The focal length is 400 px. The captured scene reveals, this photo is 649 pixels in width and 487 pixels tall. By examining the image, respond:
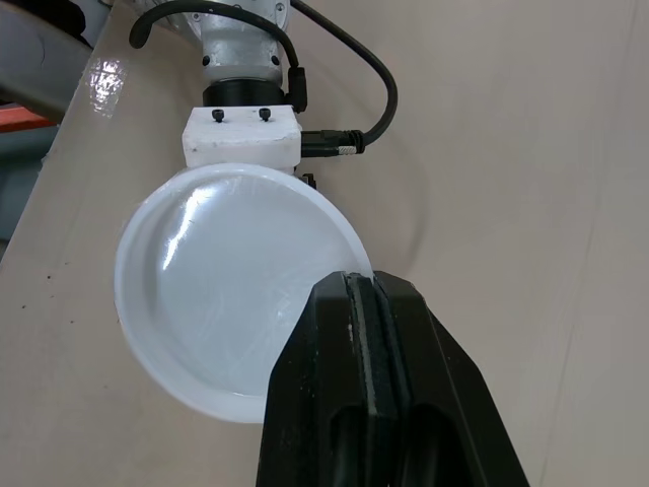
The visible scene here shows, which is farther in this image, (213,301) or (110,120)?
(110,120)

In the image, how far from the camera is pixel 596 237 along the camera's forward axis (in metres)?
0.31

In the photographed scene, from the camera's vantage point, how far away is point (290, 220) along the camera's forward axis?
0.11 metres

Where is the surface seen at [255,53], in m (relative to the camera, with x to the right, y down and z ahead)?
(-0.038, -0.102, 0.211)

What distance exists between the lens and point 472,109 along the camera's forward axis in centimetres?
30.3

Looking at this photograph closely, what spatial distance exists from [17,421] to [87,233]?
0.12 metres

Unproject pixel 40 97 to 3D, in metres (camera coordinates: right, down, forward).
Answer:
(-0.306, -0.156, 0.416)

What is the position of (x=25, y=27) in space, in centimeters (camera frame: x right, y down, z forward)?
(-29.7, -21.3, 38.6)

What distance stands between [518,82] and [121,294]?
0.33m

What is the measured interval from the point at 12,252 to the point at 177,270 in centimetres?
20.2

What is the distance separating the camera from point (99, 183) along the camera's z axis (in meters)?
0.26

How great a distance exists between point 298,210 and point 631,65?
378 millimetres

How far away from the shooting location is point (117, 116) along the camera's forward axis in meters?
0.27

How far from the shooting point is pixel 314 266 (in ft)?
0.36

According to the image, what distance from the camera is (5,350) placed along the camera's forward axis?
234 millimetres

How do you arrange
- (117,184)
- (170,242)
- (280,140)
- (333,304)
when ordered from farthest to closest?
(117,184), (280,140), (170,242), (333,304)

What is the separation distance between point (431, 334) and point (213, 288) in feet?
0.22

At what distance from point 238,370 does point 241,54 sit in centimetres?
16.9

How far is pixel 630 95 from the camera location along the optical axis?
0.33m

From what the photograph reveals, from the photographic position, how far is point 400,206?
284 millimetres

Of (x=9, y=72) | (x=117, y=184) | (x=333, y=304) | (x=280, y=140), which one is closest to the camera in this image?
(x=333, y=304)

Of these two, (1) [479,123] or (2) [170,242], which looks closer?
(2) [170,242]

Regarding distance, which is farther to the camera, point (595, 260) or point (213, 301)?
point (595, 260)
